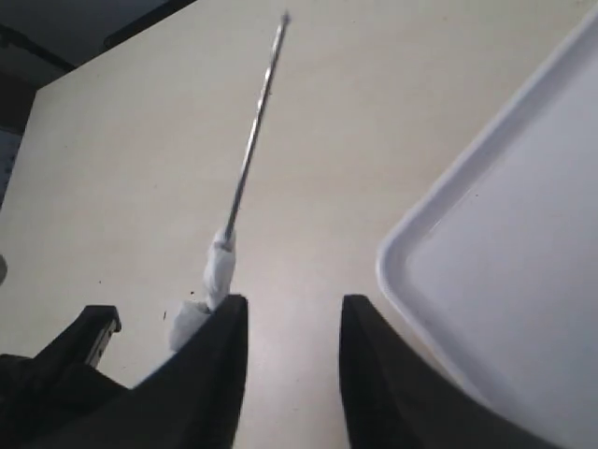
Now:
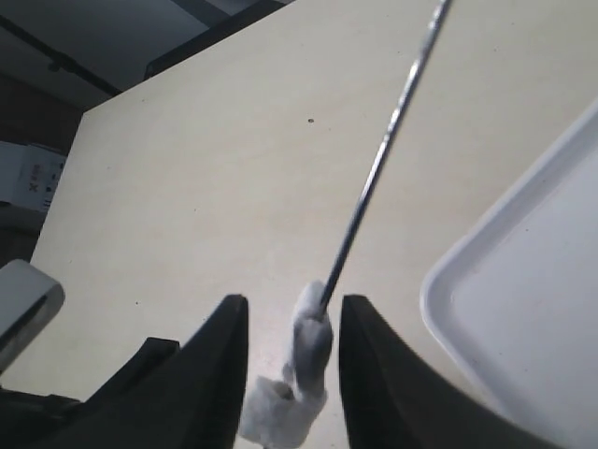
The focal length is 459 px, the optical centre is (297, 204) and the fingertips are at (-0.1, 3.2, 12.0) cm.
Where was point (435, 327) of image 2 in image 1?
[391, 291]
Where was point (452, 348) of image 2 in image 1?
[407, 311]
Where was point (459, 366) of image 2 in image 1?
[414, 328]
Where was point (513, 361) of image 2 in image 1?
[463, 321]
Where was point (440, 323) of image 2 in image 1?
[395, 287]
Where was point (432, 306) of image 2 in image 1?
[387, 271]
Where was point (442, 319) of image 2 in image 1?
[397, 283]
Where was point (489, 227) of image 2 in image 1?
[440, 194]
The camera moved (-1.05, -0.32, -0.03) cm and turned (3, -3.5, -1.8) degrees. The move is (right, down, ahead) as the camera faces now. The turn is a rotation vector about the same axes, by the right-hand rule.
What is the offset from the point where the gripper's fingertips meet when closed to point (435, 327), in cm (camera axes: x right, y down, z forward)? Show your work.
Match in image 1: (391, 291)
Lens distortion: small
With the camera's turn undone = (391, 291) rotated by (-3, 3.5, 1.8) degrees = (419, 321)
Parallax in x = 419 - 435 = -16 px
Pixels from centre = 419 - 297 = 122 px
Depth = (focal length * move right - pixels from centre * move ahead) / parallax = (459 * (-1.05) - 122 * (-0.03)) / (-16) = (-481.95 - (-3.66)) / (-16) = -478.29 / (-16) = 29.9 cm
Right of the camera = (x - centre x) * depth / focal length = (435 - 297) * 29.9 / 459 = 9.0 cm
Down from the camera = (y - centre y) * depth / focal length = (327 - 204) * 29.9 / 459 = 8.0 cm
Offset = (right, down, depth) - fingertips = (9.0, 8.0, 29.9) - (-0.1, 3.2, 12.0) = (9.1, 4.8, 17.9) cm
Between the fingers? no
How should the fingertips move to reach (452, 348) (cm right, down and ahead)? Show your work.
Match in image 1: (407, 311)
Lens distortion: small
With the camera's turn undone = (407, 311) rotated by (-3, 3.5, 1.8) degrees = (435, 343)
Parallax in x = 435 - 452 = -17 px
Pixels from centre = 435 - 297 = 138 px
Depth = (focal length * move right - pixels from centre * move ahead) / parallax = (459 * (-1.05) - 138 * (-0.03)) / (-17) = (-481.95 - (-4.14)) / (-17) = -477.81 / (-17) = 28.1 cm
Right of the camera = (x - centre x) * depth / focal length = (452 - 297) * 28.1 / 459 = 9.5 cm
Down from the camera = (y - centre y) * depth / focal length = (348 - 204) * 28.1 / 459 = 8.8 cm
Offset = (right, down, depth) - fingertips = (9.5, 8.8, 28.1) - (-0.1, 3.2, 12.0) = (9.6, 5.6, 16.1) cm
Between the fingers? no
